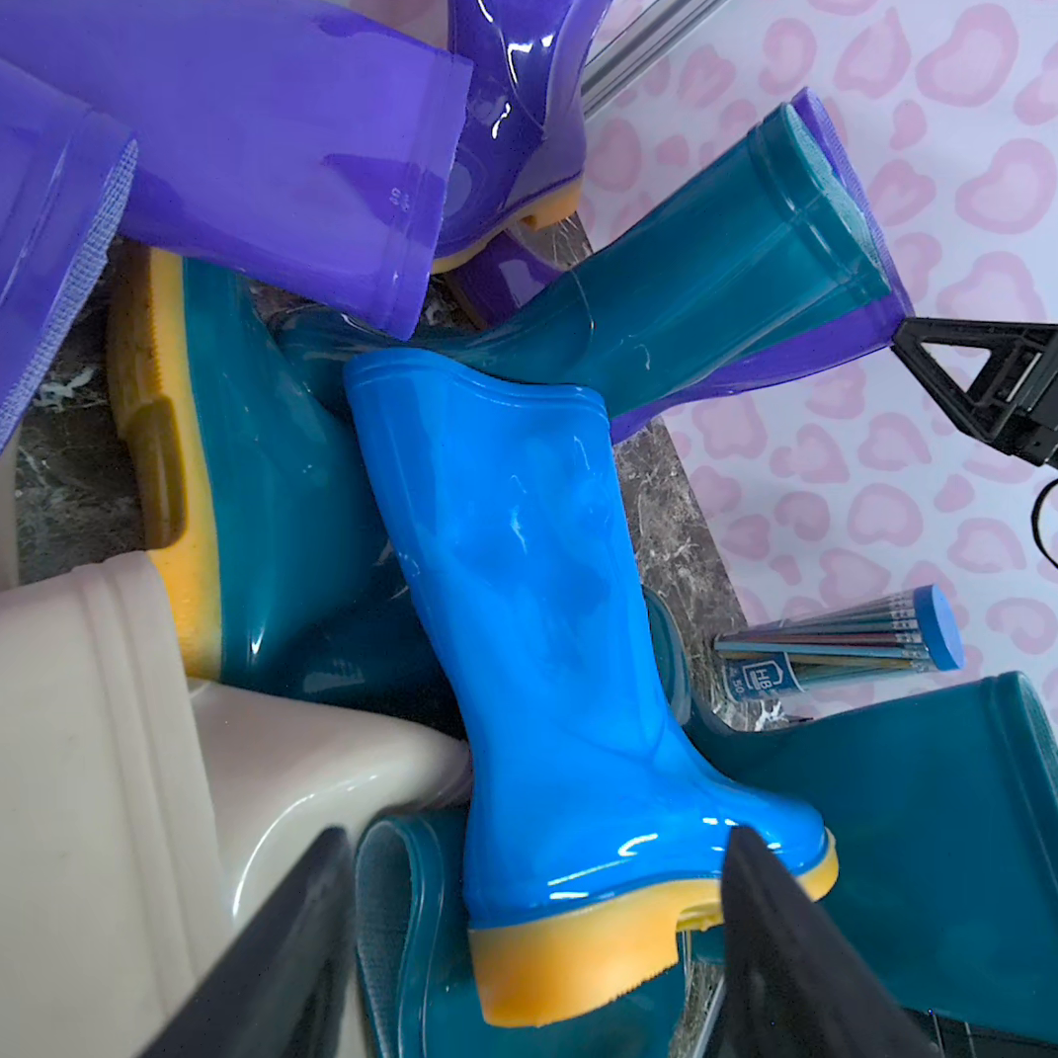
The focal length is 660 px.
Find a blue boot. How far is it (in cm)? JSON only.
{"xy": [606, 816], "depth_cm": 25.0}
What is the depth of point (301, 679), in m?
0.292
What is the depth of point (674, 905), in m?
0.250
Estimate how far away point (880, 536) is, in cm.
72.3
